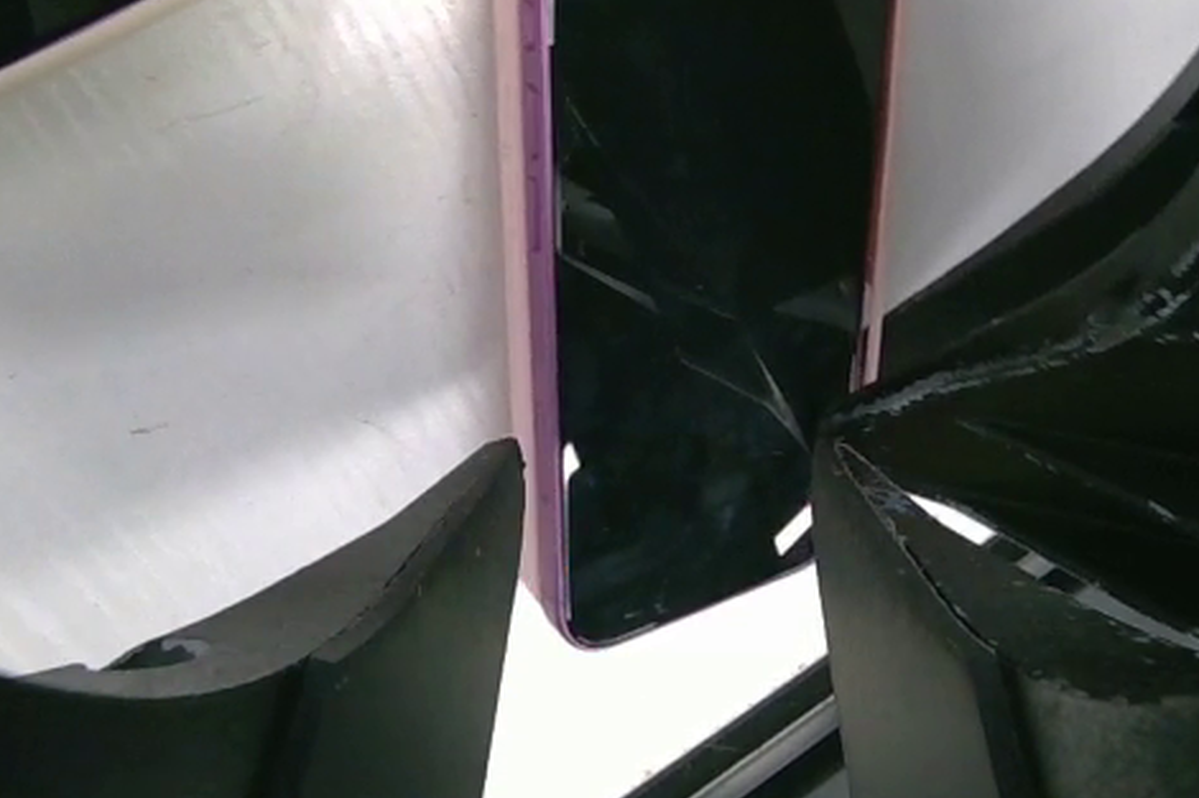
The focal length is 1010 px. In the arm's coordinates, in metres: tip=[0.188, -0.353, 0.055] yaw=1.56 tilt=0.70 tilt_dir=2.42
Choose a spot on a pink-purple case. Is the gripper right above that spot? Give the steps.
Pink-purple case: at (521, 228)
Where the gripper would land: (586, 393)
Error right in the image ≈ -0.007 m
Error up in the image ≈ 0.029 m
Image right, in the arm's axes = (cos(yaw), sin(yaw)) = (cos(1.56), sin(1.56)) = (0.011, 1.000)
Image up, in the arm's axes = (-sin(yaw), cos(yaw)) = (-1.000, 0.011)
Move = error right × image right + error up × image up = -0.007 × (0.011, 1.000) + 0.029 × (-1.000, 0.011) = (-0.029, -0.007) m
Target = tip + move = (0.188, -0.353) + (-0.029, -0.007) = (0.159, -0.360) m
Distance to move = √((-0.029)² + (-0.007)²) = 0.030 m
Lined up (within 0.02 m)? 0.030 ≥ 0.02, so no
